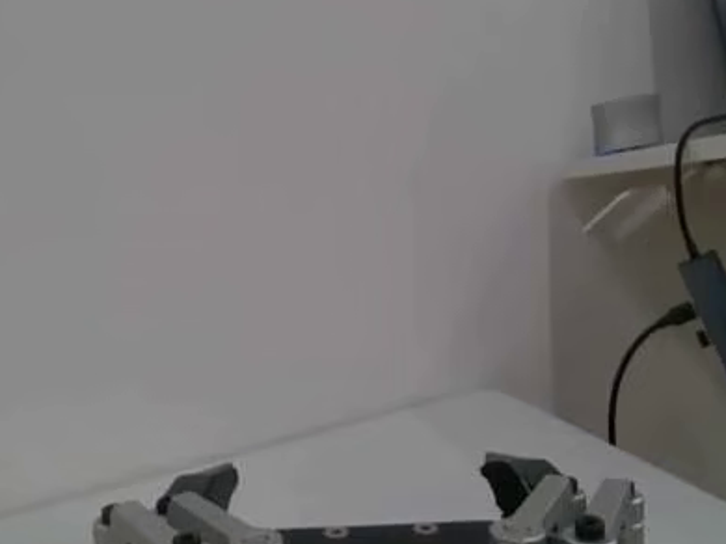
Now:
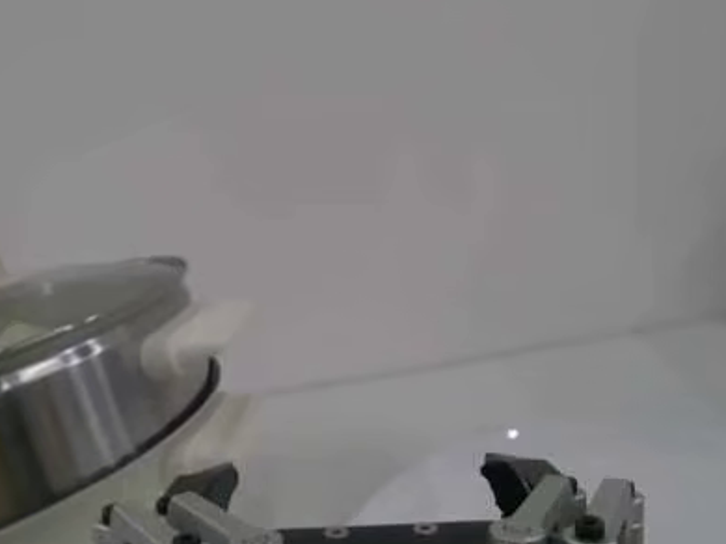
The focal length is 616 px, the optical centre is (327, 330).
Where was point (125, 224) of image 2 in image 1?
out of view
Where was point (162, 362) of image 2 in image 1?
out of view
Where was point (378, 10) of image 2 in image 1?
[98, 39]
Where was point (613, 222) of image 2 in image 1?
[379, 287]
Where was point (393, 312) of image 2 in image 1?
[136, 399]
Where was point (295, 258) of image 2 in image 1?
[1, 336]
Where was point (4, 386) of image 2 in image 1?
out of view
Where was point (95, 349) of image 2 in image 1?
out of view
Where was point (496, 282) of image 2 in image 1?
[257, 357]
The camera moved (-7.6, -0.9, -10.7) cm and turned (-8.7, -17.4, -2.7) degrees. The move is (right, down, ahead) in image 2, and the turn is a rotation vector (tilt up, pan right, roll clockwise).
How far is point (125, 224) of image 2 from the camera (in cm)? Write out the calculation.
Same point in image 1: out of view, so can't triangulate
Estimated depth ≈ 70.8 cm
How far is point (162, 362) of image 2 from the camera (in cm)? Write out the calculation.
Same point in image 1: out of view, so can't triangulate
Estimated depth ≈ 31.0 cm
